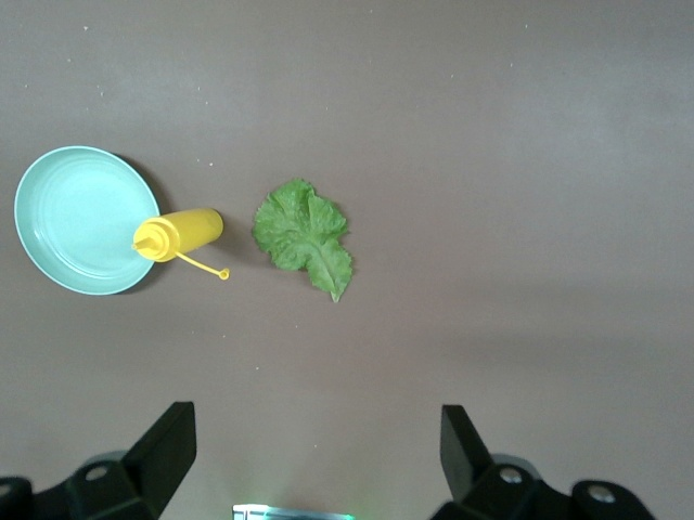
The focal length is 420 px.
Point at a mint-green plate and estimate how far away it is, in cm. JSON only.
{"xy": [64, 217], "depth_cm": 57.3}
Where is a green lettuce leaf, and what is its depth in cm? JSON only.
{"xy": [305, 234], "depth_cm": 55.5}
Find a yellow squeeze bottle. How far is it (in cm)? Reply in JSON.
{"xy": [178, 232], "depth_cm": 44.5}
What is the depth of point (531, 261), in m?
0.559
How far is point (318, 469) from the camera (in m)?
0.644
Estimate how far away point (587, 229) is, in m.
0.547
